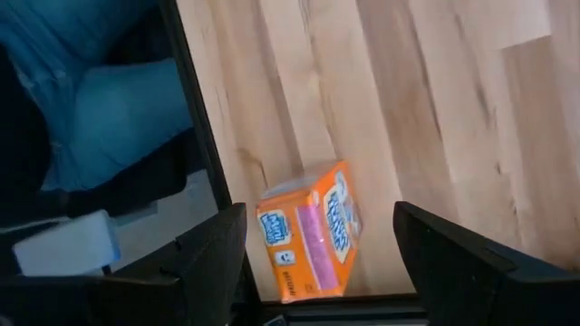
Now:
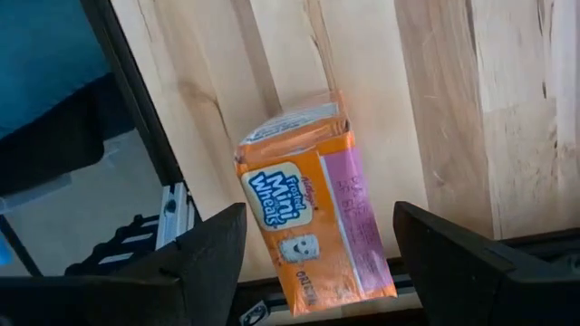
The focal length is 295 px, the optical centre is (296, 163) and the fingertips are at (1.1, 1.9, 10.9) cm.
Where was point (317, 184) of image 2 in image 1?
[293, 221]
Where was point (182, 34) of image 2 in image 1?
[243, 119]
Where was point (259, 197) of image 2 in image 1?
[264, 227]
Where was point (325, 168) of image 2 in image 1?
[297, 213]
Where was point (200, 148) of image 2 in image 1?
[248, 195]
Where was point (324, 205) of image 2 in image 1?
[297, 233]
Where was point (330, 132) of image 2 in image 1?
[302, 194]
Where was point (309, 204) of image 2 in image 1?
[289, 232]
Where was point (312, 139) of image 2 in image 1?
[292, 197]
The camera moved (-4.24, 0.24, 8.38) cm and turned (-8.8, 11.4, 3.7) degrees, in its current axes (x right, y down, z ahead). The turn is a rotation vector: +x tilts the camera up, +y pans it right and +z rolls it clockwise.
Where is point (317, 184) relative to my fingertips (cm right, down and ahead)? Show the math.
Match in image 1: (293, 221)
Lens distortion: small
With the camera's turn undone = (293, 221) rotated by (8.8, -11.4, -3.7) degrees = (236, 178)
Shift in x = 236 - 317 = -81 px
Pixels from centre = 236 - 296 = -60 px
Depth = (focal length · move right - pixels from centre · move ahead) / shift = (295 · (-4.24) - (-60) · 8.38) / (-81) = (-1250.8 - (-502.8)) / (-81) = -748 / (-81) = 9.2 cm
Right of the camera = (x - centre x) · depth / focal length = (317 - 296) · 9.2 / 295 = 0.7 cm
Down from the camera = (y - centre y) · depth / focal length = (184 - 163) · 9.2 / 295 = 0.7 cm
From the fingertips = (right, down, depth) - fingertips = (0.7, 0.7, 9.2) - (1.1, 1.9, 10.9) = (-0.4, -1.2, -1.7) cm
Between the fingers? maybe
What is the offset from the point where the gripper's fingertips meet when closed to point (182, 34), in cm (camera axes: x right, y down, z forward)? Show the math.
Match in image 1: (243, 119)
Lens distortion: small
With the camera's turn undone = (243, 119) rotated by (8.8, -11.4, -3.7) degrees = (171, 73)
Shift in y = 73 - 34 = 39 px
Pixels from centre = 73 - 163 = -90 px
Depth = (focal length · move down - pixels from centre · move ahead) / shift = (295 · 0.24 - (-90) · 8.38) / 39 = (70.8 - (-754.2)) / 39 = 825 / 39 = 21.2 cm
Right of the camera = (x - centre x) · depth / focal length = (182 - 296) · 21.2 / 295 = -8.2 cm
Down from the camera = (y - centre y) · depth / focal length = (34 - 163) · 21.2 / 295 = -9.3 cm
From the fingertips = (right, down, depth) - fingertips = (-8.2, -9.3, 21.2) - (1.1, 1.9, 10.9) = (-9.3, -11.2, 10.3) cm
Between the fingers? no
